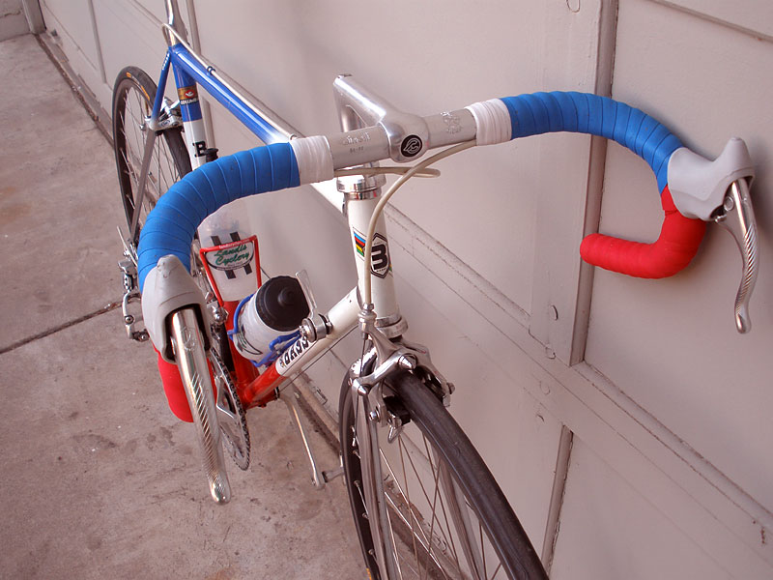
Operator: how far away is the top tube at (226, 96) from the camera in this shot
Use meters. Format: JSON
Robot: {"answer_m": 1.477}
Operator: distance camera the down tube at (307, 349)
Use meters. Format: JSON
Robot: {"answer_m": 1.513}
Operator: How far is the red handlebar tape at (652, 253) from me, looking through this camera in meters? Format: JSON
Robot: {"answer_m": 1.049}
Operator: Does the surface at (636, 401) appear deeper in the image than the surface at (690, 93)? Format: JSON
Robot: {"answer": true}
Operator: Find the depth of the blue handlebar tape at (594, 124). Use meters. Format: JSON
Robot: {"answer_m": 1.046}
Operator: How far does the brake lever at (721, 205) lie from the point of view of this shot in meters? Format: JSON
Robot: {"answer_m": 0.958}
Operator: From this vantage point, how far off is the surface at (673, 311) in meters? Format: JSON
Robot: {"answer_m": 1.116}
